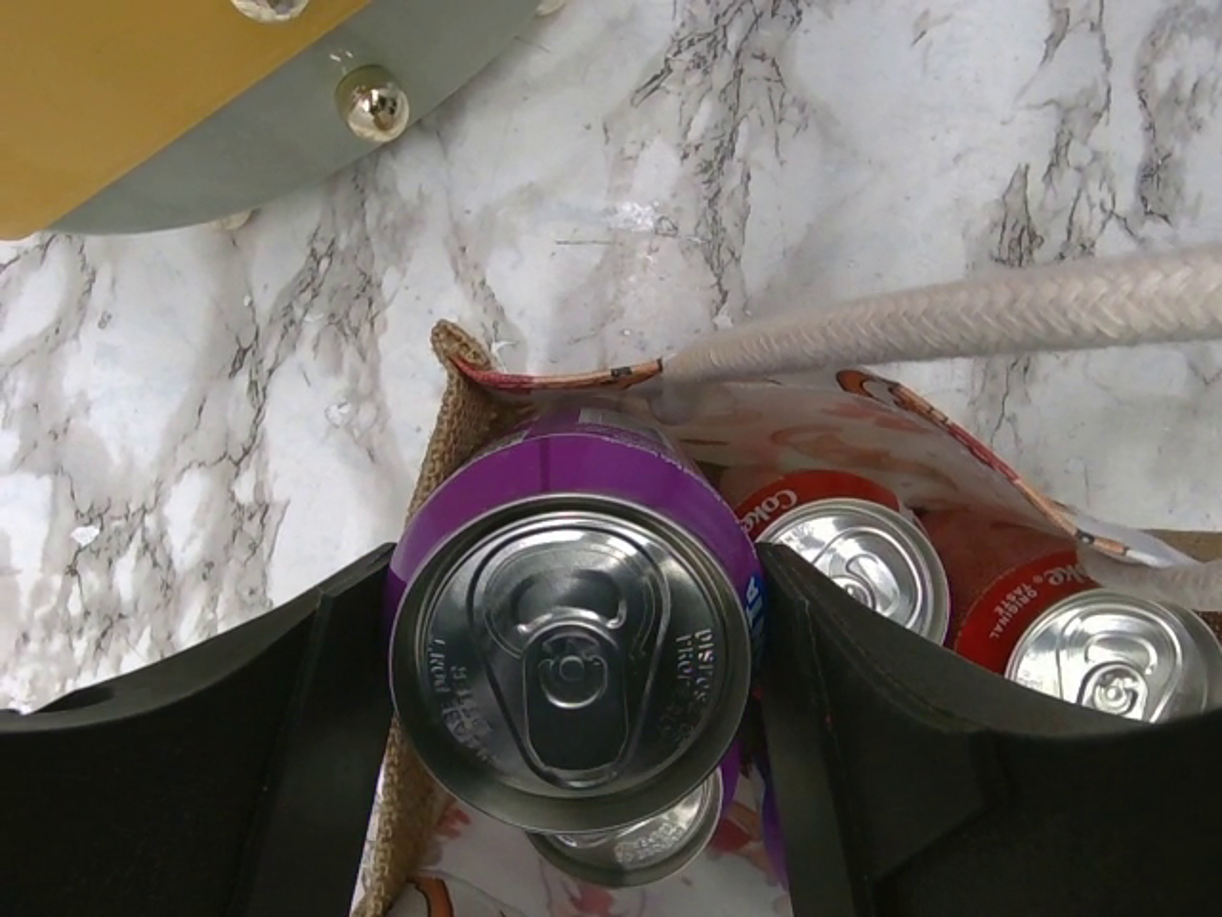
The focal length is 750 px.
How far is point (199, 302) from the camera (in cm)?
30.8
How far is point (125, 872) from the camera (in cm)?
6.2
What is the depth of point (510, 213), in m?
0.300
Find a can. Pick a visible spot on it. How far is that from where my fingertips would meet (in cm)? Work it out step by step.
Where the fingertips would meet: pixel (581, 561), depth ≈ 14.9 cm
Can: pixel (575, 587), depth ≈ 10.9 cm
Forward = object depth − fingertip depth = 10.9 − 14.9 = -4.0 cm
Right of the fingertips ≈ 0.1 cm
Down from the fingertips ≈ -0.1 cm
Distance = √(forward² + right² + down²) = √((-4.0)² + 0.1² + (-0.1)²) = 4.0 cm
